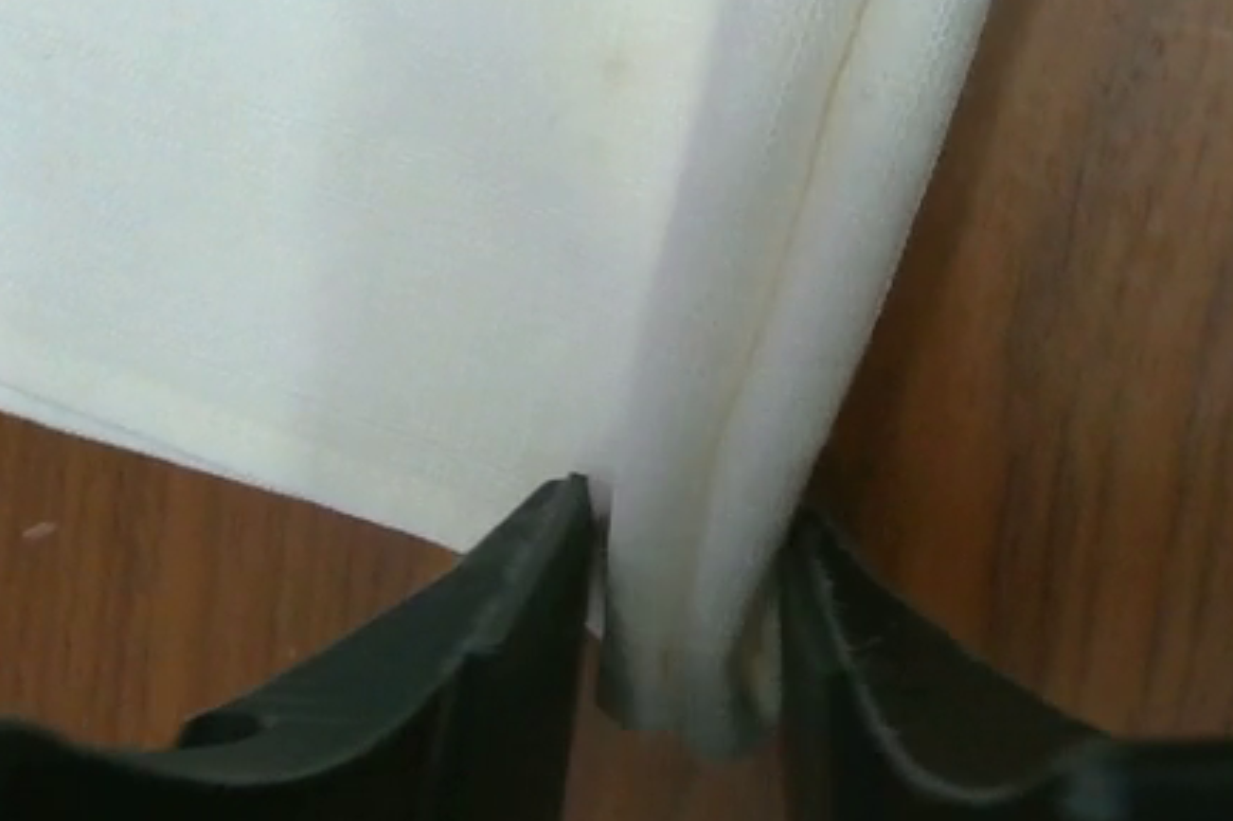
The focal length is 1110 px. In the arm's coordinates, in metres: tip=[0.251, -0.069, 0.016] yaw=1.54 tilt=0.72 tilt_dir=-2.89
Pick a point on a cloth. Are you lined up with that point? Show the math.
Cloth: pixel (393, 66)
Going straight down, the gripper lands at: (681, 513)
Error right in the picture ≈ -0.041 m
Error up in the picture ≈ 0.059 m
Picture right, in the arm's axes = (cos(yaw), sin(yaw)) = (cos(1.54), sin(1.54)) = (0.031, 1.000)
Picture up, in the arm's axes = (-sin(yaw), cos(yaw)) = (-1.000, 0.031)
Move = error right × picture right + error up × picture up = -0.041 × (0.031, 1.000) + 0.059 × (-1.000, 0.031) = (-0.060, -0.039) m
Target = tip + move = (0.251, -0.069) + (-0.060, -0.039) = (0.191, -0.108) m
Length of the move = √((-0.060)² + (-0.039)²) = 0.072 m
Lined up (within 0.02 m)? 0.072 ≥ 0.02, so no
